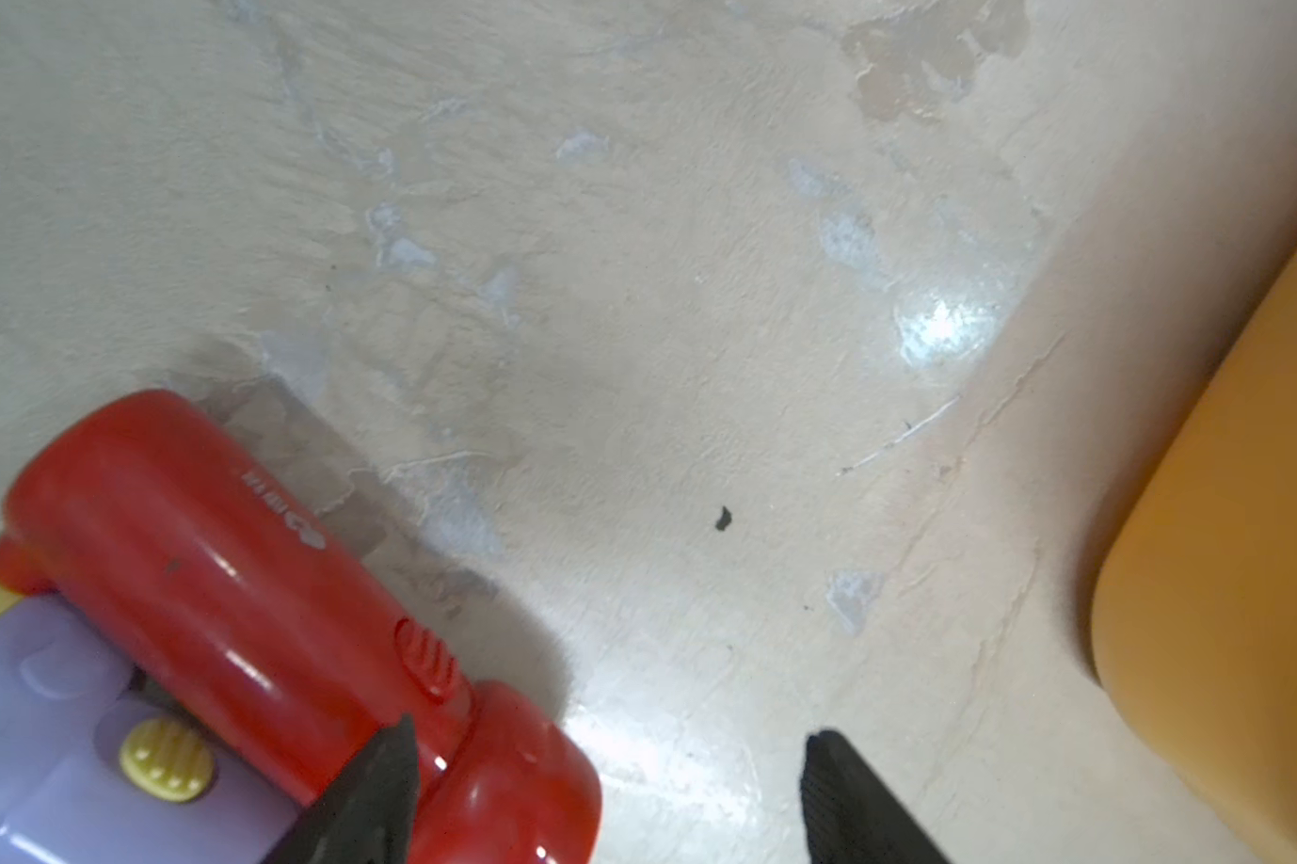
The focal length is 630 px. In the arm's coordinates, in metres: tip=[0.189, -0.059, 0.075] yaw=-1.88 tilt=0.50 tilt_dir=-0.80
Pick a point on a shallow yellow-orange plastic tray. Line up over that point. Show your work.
Shallow yellow-orange plastic tray: pixel (1292, 547)
Where the gripper would land: (554, 620)
Offset right in the picture: about 0.153 m
Offset up in the picture: about 0.021 m
Picture right, in the arm's axes = (cos(yaw), sin(yaw)) = (cos(-1.88), sin(-1.88)) = (-0.304, -0.953)
Picture up, in the arm's axes = (-sin(yaw), cos(yaw)) = (0.953, -0.304)
Move = offset right * picture right + offset up * picture up = 0.153 * (-0.304, -0.953) + 0.021 * (0.953, -0.304) = (-0.026, -0.152) m
Target = tip + move = (0.189, -0.059) + (-0.026, -0.152) = (0.163, -0.211) m
Distance to move = sqrt((-0.026)^2 + (-0.152)^2) = 0.154 m
Lined up to begin with (within 0.02 m)? 0.154 >= 0.02, so no
